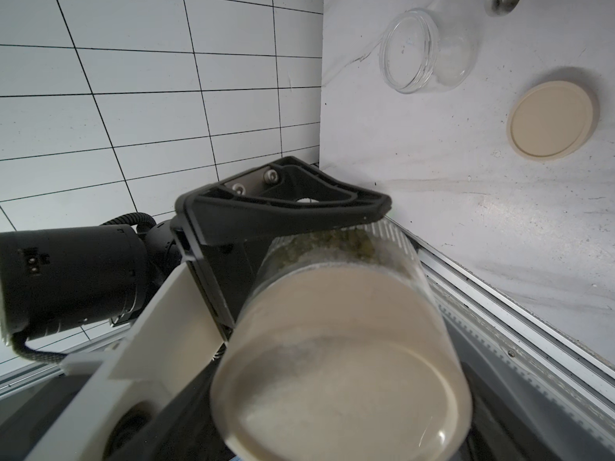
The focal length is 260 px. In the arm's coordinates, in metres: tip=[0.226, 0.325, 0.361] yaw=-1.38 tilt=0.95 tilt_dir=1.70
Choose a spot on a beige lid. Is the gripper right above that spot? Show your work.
Beige lid: at (555, 113)
Going straight down, the gripper lands at: (341, 375)
Gap right in the image ≈ -0.061 m (measured in the arm's xy plane; from this camera angle, the point appears right of the landing spot)
Gap up in the image ≈ 0.076 m
Image right, in the arm's axes = (cos(yaw), sin(yaw)) = (cos(-1.38), sin(-1.38)) = (0.190, -0.982)
Image up, in the arm's axes = (-sin(yaw), cos(yaw)) = (0.982, 0.190)
Move = gap right · image right + gap up · image up = -0.061 · (0.190, -0.982) + 0.076 · (0.982, 0.190) = (0.063, 0.074) m
Goal = tip + move = (0.226, 0.325) + (0.063, 0.074) = (0.289, 0.399) m
Length of the move = √(0.063² + 0.074²) = 0.097 m
Lined up (within 0.02 m)? 0.097 ≥ 0.02, so no
